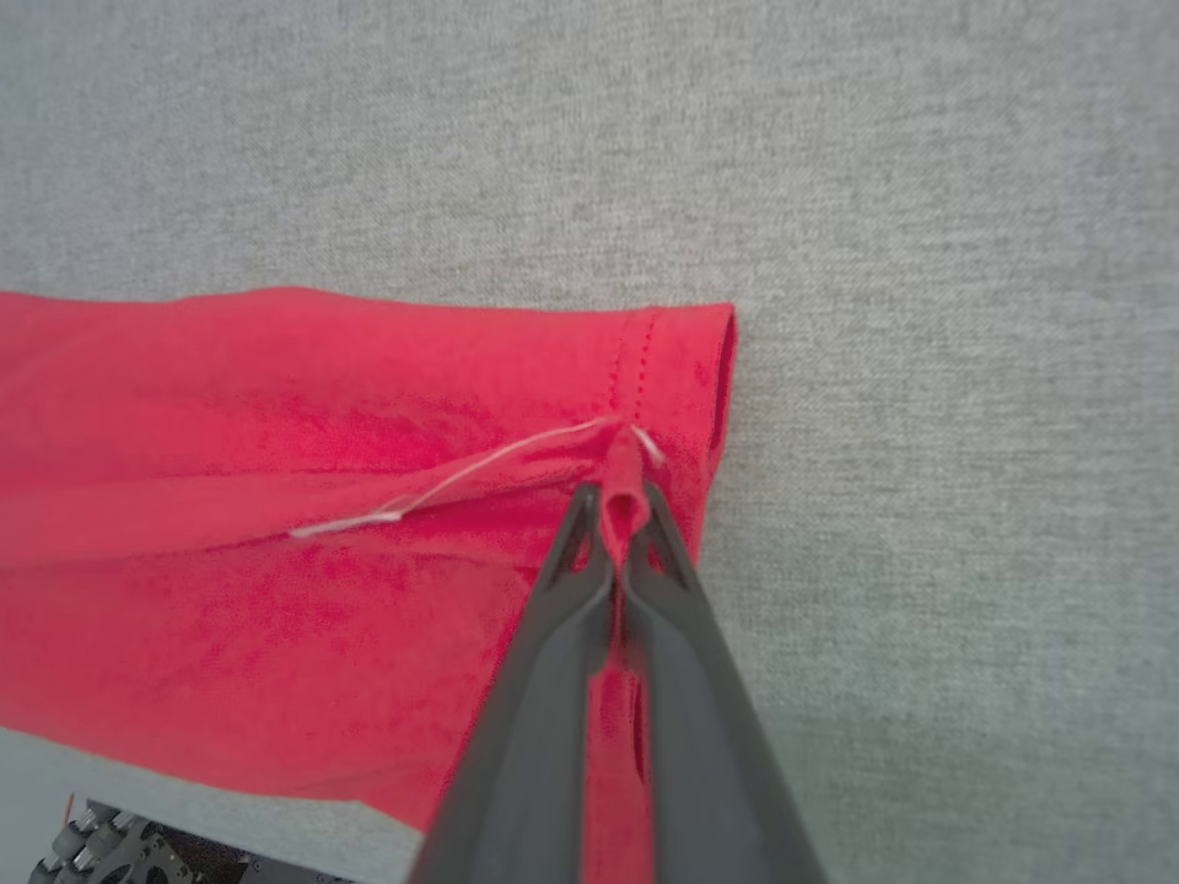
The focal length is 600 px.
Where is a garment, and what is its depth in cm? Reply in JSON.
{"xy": [80, 456], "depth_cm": 16.0}
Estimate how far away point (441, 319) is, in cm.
13.2
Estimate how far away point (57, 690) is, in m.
0.175
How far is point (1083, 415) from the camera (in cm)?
10.3
